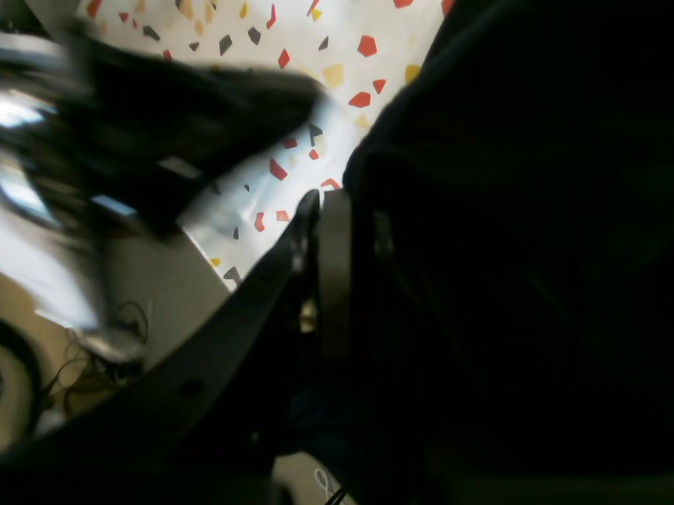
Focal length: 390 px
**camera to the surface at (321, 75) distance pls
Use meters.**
0.201

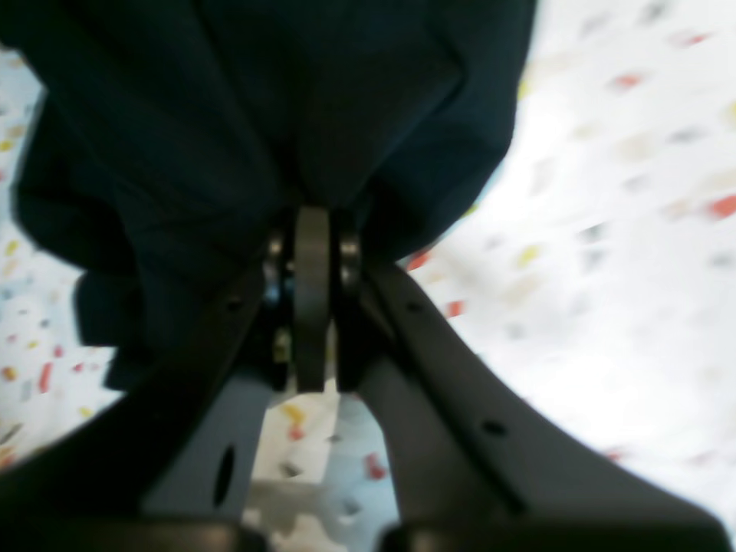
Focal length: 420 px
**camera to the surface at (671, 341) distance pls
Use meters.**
0.170

